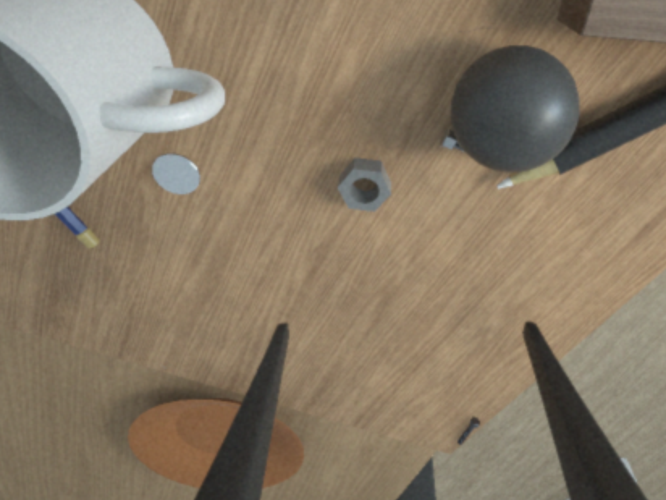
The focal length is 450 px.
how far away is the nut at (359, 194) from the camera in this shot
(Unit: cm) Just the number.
25.7
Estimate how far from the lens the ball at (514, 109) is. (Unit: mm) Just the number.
167
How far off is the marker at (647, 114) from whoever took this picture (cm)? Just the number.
19.7
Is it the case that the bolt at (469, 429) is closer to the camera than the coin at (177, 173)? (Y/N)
N
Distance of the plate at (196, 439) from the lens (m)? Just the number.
0.440
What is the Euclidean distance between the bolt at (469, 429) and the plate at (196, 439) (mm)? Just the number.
241
